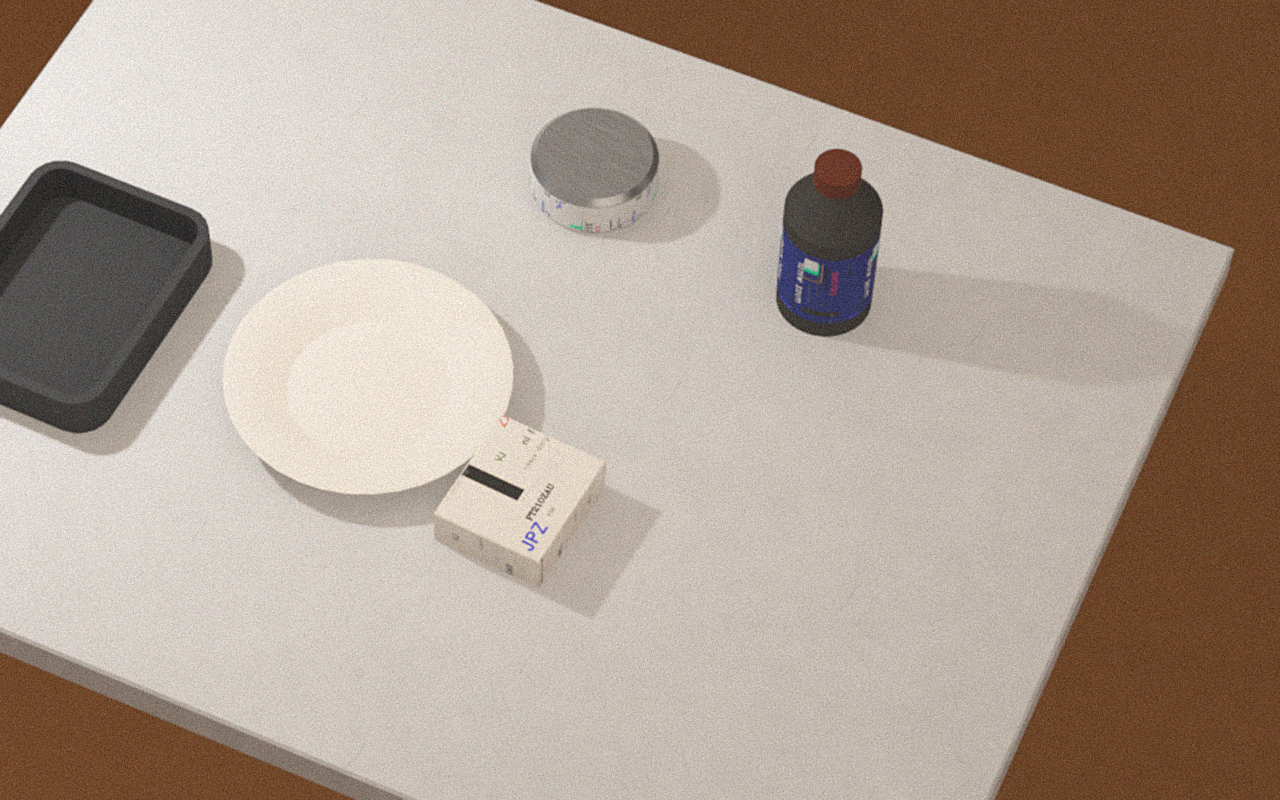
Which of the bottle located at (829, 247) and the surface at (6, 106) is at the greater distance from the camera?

the surface at (6, 106)

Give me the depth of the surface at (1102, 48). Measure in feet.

approximately 12.1 feet

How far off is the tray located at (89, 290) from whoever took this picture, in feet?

approximately 7.5 feet

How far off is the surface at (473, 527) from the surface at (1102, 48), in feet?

approximately 5.5 feet

